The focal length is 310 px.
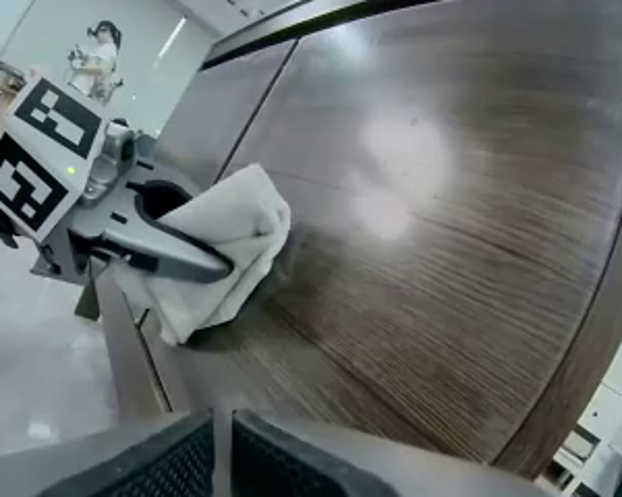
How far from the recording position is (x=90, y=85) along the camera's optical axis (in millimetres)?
2682

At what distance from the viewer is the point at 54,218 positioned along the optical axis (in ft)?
0.491

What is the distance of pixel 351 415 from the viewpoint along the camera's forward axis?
0.169 m

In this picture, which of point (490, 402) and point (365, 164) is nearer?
point (490, 402)

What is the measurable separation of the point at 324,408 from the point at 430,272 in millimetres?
99

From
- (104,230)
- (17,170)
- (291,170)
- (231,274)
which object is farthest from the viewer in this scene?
(291,170)

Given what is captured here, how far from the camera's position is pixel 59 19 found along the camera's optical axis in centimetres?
262.2

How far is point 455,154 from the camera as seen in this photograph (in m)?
0.196

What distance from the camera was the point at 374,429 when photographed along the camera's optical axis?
0.157m

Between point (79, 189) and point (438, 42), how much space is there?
0.959ft

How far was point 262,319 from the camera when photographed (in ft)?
0.797

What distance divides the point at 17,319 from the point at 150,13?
4.632 metres

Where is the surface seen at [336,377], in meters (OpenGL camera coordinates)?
(0.018, -0.077, -0.185)

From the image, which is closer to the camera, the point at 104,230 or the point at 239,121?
the point at 104,230

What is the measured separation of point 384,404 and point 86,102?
0.265m

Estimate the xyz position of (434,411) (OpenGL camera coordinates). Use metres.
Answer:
(0.063, -0.078, -0.146)

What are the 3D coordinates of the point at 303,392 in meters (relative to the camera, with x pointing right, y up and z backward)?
(-0.002, -0.092, -0.193)

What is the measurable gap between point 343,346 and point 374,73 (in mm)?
237

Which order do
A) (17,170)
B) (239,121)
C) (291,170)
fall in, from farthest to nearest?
(239,121), (291,170), (17,170)

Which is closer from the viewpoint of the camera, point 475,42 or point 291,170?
point 475,42

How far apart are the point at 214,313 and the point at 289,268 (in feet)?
0.247

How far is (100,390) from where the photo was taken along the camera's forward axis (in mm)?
472

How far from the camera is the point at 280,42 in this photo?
1.515 ft
